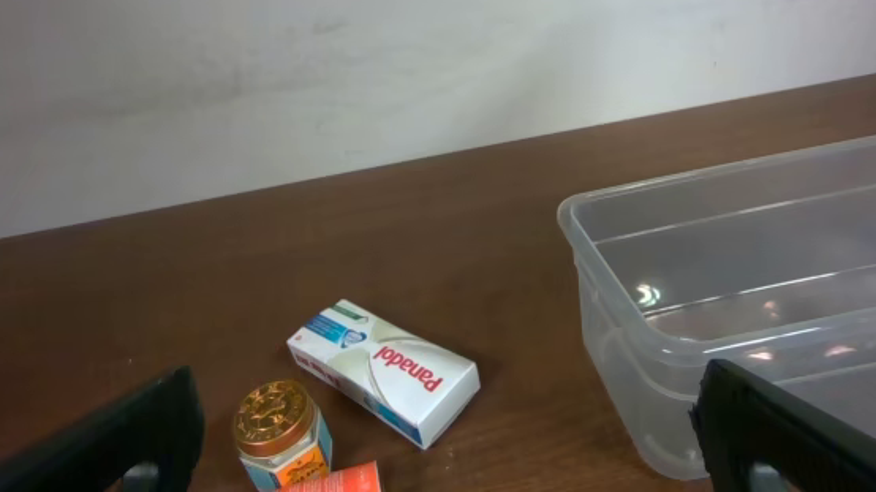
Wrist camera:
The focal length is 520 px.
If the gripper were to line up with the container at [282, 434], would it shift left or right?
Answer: Left, no doubt.
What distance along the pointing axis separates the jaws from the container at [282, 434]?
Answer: Approx. 3.8 in.
